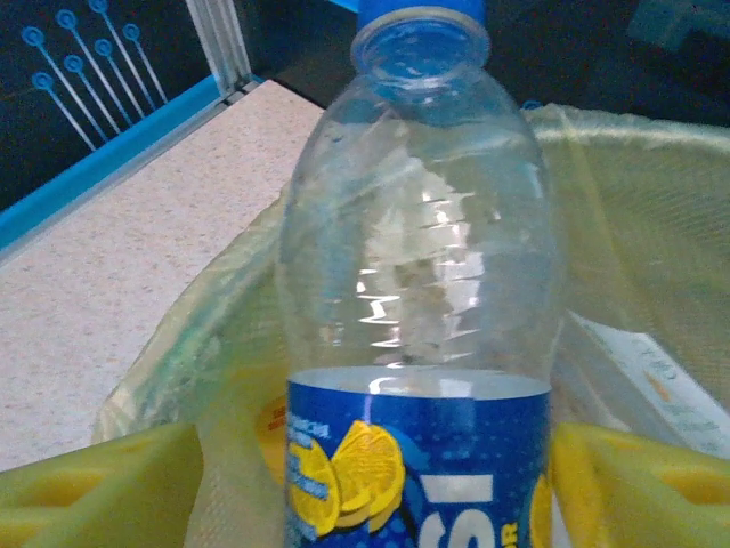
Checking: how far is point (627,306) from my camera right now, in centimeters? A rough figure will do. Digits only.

19

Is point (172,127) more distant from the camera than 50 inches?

Nope

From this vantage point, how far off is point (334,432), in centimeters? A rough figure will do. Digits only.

8

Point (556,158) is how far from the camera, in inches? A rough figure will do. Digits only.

6

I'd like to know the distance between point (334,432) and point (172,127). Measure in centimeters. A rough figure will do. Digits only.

62

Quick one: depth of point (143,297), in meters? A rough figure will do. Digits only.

0.43

